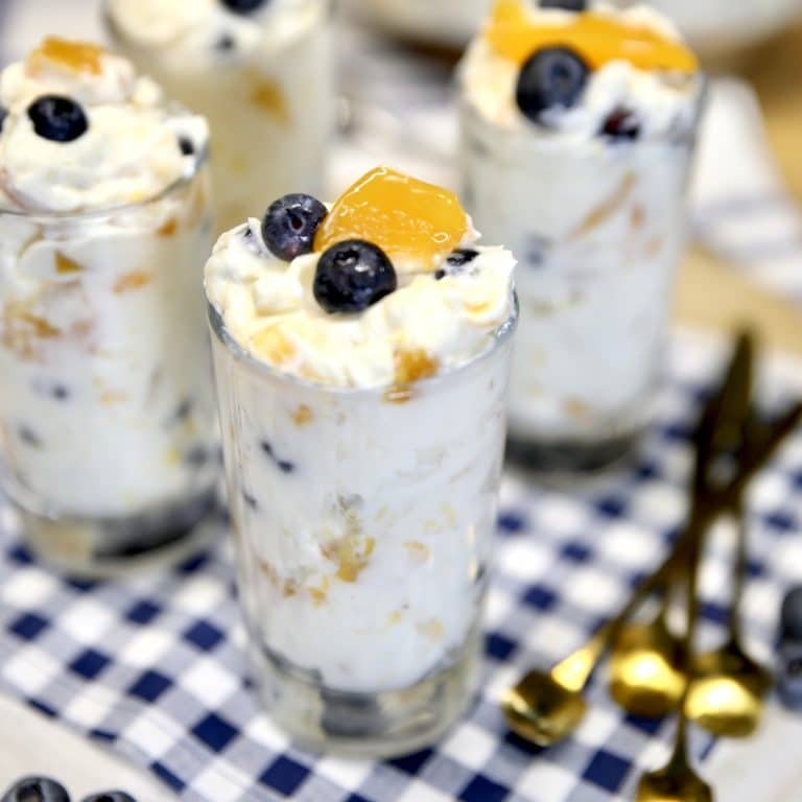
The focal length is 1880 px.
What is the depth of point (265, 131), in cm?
53.0
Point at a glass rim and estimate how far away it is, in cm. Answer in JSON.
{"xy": [341, 390], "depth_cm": 37.0}
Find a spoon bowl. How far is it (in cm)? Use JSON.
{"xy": [647, 669], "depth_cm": 45.4}
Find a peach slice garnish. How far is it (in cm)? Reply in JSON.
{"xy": [397, 217], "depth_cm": 38.6}
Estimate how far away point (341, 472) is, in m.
0.38
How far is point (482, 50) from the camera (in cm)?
49.2
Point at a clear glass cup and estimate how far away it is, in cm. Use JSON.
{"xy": [363, 543], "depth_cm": 39.5}
